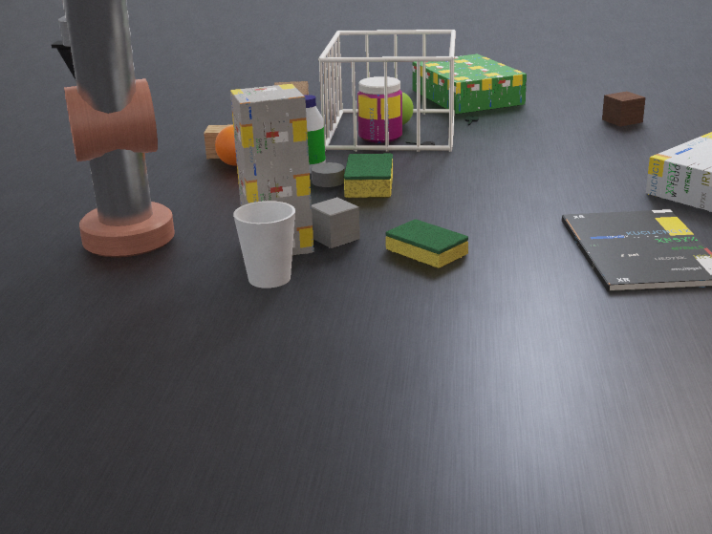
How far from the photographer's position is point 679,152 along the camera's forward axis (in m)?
1.330

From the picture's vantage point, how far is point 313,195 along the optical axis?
1.379 m

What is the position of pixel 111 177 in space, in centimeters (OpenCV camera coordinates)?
(-31.4, -11.5, 116.9)

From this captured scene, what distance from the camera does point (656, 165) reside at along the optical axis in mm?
1313

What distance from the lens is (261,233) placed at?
1.056 m

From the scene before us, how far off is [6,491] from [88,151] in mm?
506

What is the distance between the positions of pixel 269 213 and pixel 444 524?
20.37 inches

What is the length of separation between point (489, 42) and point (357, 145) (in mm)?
932

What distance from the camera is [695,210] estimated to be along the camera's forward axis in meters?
1.275

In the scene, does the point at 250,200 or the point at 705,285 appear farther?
the point at 250,200

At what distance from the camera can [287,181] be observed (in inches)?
44.73

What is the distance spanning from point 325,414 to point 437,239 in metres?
0.368

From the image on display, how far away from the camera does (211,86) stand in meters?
2.020

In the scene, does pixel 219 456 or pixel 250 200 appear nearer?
pixel 219 456

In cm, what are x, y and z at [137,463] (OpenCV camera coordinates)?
(-19.0, 17.1, 79.2)

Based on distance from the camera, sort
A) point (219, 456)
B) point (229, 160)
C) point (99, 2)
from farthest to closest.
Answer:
point (229, 160) > point (99, 2) > point (219, 456)

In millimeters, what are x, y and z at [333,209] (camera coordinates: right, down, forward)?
(-30, -75, 1192)

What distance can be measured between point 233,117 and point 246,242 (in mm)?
176

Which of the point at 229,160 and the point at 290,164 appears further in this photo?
the point at 229,160

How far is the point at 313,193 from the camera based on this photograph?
1386 mm

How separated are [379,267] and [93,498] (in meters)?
0.496

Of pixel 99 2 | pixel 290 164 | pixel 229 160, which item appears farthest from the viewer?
pixel 229 160

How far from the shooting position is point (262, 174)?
3.683 ft
